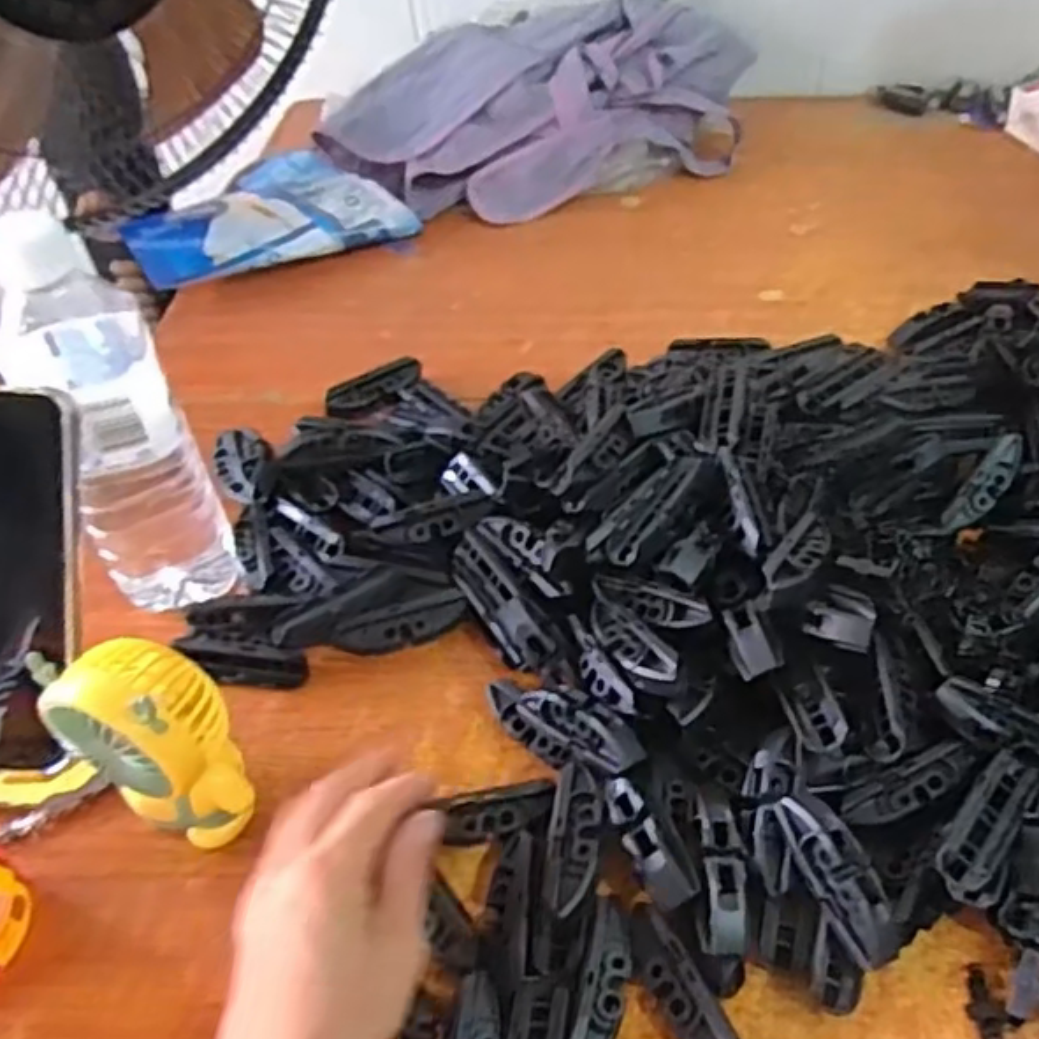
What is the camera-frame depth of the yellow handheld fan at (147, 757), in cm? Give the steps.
Opposite edges: (68, 665), (249, 825)
Actual span across the view ≈ 10.2 cm
Apparent span = √((249 − 68)² + (825 − 665)²) = 242 px
Focal length ≈ 990 px
Depth = focal length × actual span / apparent span = 990 × 10.2 / 242 = 41.7 cm
